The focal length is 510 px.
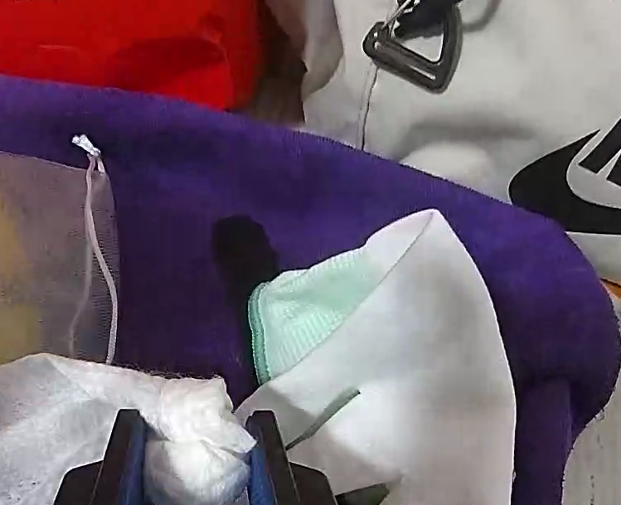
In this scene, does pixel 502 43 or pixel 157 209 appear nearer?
pixel 502 43

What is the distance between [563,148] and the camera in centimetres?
17.5

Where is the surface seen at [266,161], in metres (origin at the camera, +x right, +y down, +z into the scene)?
(-0.017, -0.036, 0.202)

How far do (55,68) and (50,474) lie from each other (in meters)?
0.176

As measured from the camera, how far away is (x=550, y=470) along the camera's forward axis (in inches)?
5.57

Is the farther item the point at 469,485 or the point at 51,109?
the point at 51,109

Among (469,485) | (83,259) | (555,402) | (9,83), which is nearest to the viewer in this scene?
(469,485)

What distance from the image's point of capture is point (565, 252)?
0.189 metres

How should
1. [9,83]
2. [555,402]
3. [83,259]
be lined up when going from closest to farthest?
[555,402] < [83,259] < [9,83]

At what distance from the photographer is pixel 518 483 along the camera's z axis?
142mm

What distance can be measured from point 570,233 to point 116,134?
198mm

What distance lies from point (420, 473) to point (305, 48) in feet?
0.592

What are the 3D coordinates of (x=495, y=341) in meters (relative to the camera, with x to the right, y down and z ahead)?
(0.043, 0.019, 0.110)

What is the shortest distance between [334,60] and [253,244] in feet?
0.281

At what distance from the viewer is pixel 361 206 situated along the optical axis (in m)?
0.202

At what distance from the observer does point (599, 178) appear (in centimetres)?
17.9

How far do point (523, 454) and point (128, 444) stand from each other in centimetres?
12.3

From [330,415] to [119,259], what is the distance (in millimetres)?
108

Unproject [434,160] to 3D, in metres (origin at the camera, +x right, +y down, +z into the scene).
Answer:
(0.051, -0.037, 0.200)

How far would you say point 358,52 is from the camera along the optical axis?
184 millimetres

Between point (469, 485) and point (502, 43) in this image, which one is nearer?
point (469, 485)

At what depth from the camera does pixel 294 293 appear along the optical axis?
0.151 metres

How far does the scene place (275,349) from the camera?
0.500ft
